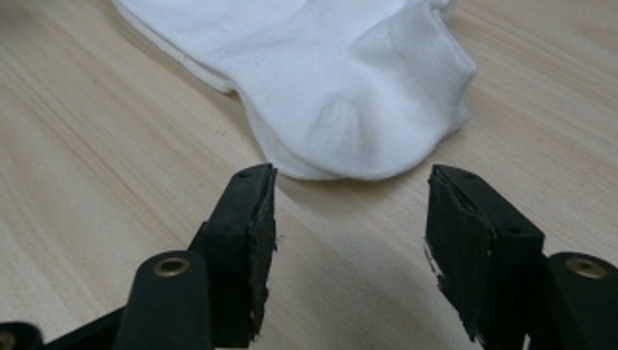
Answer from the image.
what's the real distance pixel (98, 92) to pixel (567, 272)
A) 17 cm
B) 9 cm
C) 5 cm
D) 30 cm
A
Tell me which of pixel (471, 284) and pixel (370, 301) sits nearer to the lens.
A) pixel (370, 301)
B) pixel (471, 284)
B
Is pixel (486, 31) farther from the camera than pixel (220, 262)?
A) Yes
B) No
A
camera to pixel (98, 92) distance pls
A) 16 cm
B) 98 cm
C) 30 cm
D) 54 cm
A
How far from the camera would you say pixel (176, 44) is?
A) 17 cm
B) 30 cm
A
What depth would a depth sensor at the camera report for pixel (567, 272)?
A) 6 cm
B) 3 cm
A
